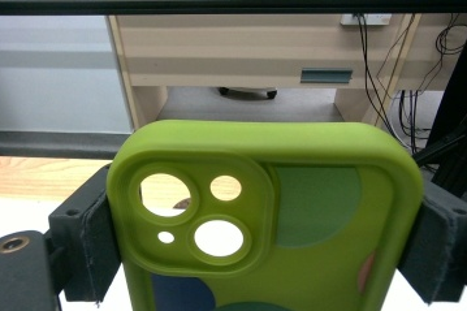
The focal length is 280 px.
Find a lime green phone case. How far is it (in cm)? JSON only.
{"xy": [319, 210], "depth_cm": 7.4}
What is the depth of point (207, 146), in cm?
6.6
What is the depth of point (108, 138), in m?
1.469
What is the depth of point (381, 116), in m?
1.302
